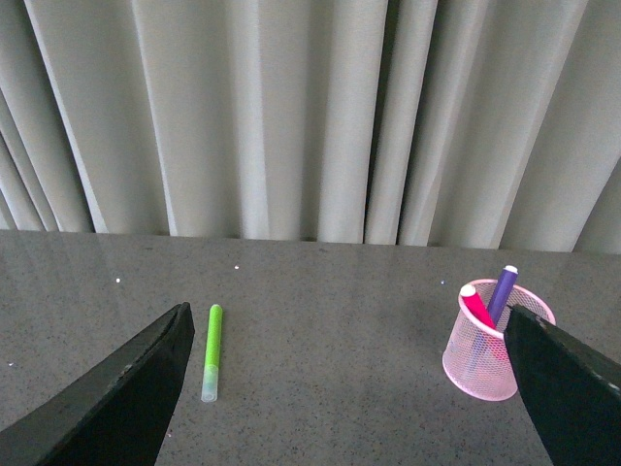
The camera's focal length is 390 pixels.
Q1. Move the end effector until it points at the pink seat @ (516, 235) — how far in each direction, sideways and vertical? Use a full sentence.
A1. I'd need a view that shows the pink seat, and this one doesn't.

